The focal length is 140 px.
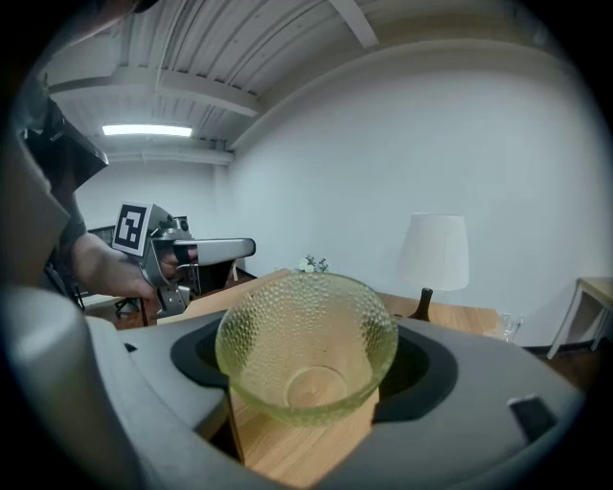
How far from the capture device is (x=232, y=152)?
2087 millimetres

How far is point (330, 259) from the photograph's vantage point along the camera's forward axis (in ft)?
4.115

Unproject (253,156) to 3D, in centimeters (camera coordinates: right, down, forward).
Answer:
(-70.2, -112.4, 171.7)

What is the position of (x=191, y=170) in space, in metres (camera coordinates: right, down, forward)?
(-2.138, -1.300, 2.128)

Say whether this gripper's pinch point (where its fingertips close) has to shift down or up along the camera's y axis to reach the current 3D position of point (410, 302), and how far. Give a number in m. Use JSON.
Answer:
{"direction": "down", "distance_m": 0.174}

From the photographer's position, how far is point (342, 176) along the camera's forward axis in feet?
3.402

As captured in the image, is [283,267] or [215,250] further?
[283,267]

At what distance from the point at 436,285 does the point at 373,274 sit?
865 millimetres

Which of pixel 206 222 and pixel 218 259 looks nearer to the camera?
pixel 218 259

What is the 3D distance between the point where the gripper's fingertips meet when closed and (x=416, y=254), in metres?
0.282

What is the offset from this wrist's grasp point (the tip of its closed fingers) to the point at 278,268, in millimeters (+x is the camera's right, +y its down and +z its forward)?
(-340, 297, 1671)

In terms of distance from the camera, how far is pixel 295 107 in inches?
45.31

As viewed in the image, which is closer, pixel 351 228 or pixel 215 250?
pixel 215 250

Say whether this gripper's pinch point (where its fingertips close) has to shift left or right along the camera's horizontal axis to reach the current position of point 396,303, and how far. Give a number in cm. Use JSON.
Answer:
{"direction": "right", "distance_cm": 33.2}

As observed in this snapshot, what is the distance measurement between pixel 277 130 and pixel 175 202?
2.178 m

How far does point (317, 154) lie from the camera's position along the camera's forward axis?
1.129 meters

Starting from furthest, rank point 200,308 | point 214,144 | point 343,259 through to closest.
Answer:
point 214,144 > point 343,259 > point 200,308

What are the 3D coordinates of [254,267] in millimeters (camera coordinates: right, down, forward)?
(-818, 427, 2203)

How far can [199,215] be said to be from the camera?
2375mm

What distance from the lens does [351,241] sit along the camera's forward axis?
3.612 feet

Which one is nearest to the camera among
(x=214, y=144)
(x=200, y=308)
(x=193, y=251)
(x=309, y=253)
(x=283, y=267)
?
(x=193, y=251)

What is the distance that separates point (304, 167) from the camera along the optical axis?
1245 millimetres

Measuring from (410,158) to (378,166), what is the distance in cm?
20.9

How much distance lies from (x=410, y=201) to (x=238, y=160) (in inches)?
92.27

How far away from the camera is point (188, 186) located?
214.4cm

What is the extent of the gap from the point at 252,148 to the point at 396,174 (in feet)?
5.848

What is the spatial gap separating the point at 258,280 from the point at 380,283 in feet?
2.841
